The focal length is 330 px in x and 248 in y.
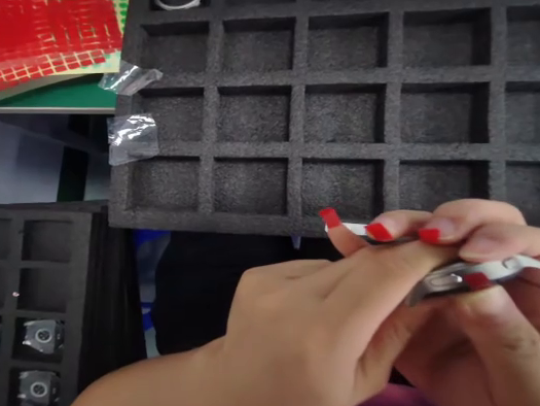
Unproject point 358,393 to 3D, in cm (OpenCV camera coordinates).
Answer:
(3.0, 8.8, 12.8)

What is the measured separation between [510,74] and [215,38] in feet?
0.699

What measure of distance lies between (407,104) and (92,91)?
27.7cm

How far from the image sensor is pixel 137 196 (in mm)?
266

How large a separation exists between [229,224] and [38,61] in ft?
0.833

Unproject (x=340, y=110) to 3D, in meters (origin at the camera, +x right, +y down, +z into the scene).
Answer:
(0.054, -0.097, 0.263)

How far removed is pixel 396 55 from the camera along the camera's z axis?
0.244 meters

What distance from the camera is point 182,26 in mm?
248

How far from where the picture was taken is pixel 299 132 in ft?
0.802

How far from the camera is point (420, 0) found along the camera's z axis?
0.802 feet

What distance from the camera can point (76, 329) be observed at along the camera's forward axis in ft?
1.079

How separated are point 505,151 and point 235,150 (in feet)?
0.605

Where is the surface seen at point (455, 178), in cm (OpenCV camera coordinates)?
(13.5, -2.5, 26.4)

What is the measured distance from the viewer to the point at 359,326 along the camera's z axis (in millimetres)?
114

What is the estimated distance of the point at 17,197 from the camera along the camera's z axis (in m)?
0.690

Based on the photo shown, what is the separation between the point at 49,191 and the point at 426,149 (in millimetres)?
830

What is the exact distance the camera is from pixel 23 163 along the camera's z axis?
0.670 m

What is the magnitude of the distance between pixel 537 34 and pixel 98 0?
0.352 m
